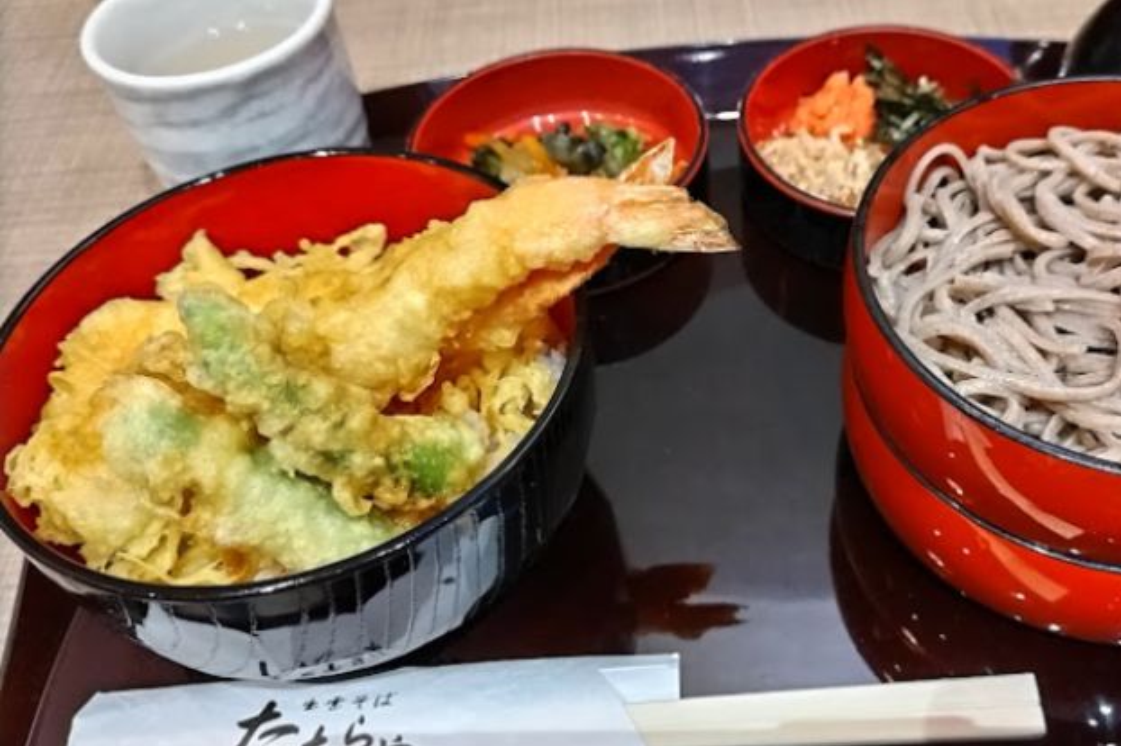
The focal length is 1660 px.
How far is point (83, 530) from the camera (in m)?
0.388
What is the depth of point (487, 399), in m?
0.424
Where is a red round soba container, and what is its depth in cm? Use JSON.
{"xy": [1076, 577], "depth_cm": 38.6}
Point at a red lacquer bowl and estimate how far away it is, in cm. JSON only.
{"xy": [1082, 480], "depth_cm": 36.2}
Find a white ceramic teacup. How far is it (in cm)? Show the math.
Location: (224, 60)
Opposite edges: (80, 42), (350, 78)
Apparent size = sqrt((350 - 80)^2 + (78 - 42)^2) = 272 px
Actual size ≈ 8.4 cm
Depth = focal length * actual size / apparent size = 1660 * 8.4 / 272 = 51.3 cm
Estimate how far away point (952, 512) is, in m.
0.396
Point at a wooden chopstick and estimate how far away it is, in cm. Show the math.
Location: (847, 718)
Opposite edges: (635, 725), (1038, 707)
Apparent size = sqrt((1038 - 635)^2 + (725 - 707)^2) = 403 px
Actual size ≈ 9.5 cm
Depth = focal length * actual size / apparent size = 1660 * 9.5 / 403 = 39.1 cm
